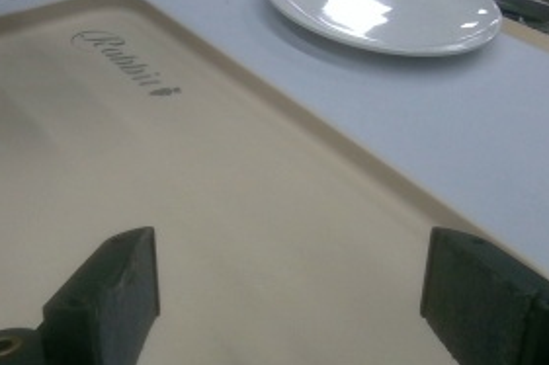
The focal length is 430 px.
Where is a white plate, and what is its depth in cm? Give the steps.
Pixel: (389, 16)
Edges: (297, 24), (501, 24)
Apparent size = 501 - 297 = 204 px
Physical size ≈ 17.1 cm
Depth = focal length * physical size / apparent size = 430 * 17.1 / 204 = 36.0 cm
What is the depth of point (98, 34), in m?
0.30
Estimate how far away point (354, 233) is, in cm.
21.0
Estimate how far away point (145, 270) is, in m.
0.09
